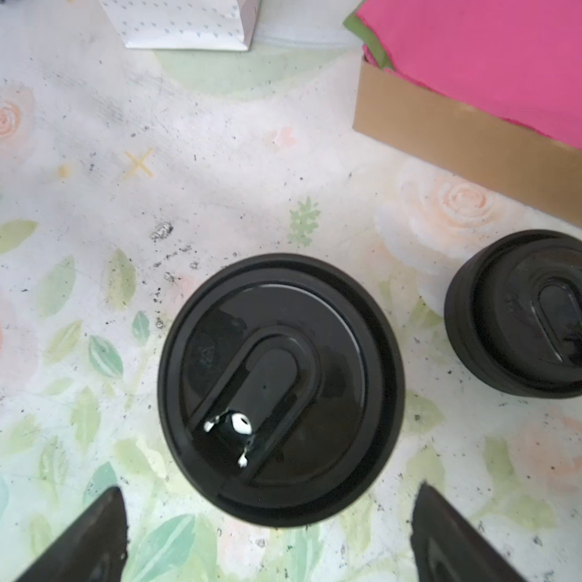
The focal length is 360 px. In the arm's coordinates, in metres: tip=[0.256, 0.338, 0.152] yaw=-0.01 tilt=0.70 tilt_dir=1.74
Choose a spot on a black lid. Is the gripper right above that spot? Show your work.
Black lid: pixel (280, 382)
Where the gripper would land: (279, 485)
Error right in the image: about 0.001 m
Error up in the image: about 0.029 m
Image right, in the arm's axes = (cos(yaw), sin(yaw)) = (cos(-0.01), sin(-0.01)) = (1.000, -0.010)
Image up, in the arm's axes = (-sin(yaw), cos(yaw)) = (0.010, 1.000)
Move = error right * image right + error up * image up = 0.001 * (1.000, -0.010) + 0.029 * (0.010, 1.000) = (0.001, 0.029) m
Goal = tip + move = (0.256, 0.338) + (0.001, 0.029) = (0.257, 0.367) m
Length of the move = sqrt(0.001^2 + 0.029^2) = 0.029 m
Lined up (within 0.02 m)? 0.029 >= 0.02, so no
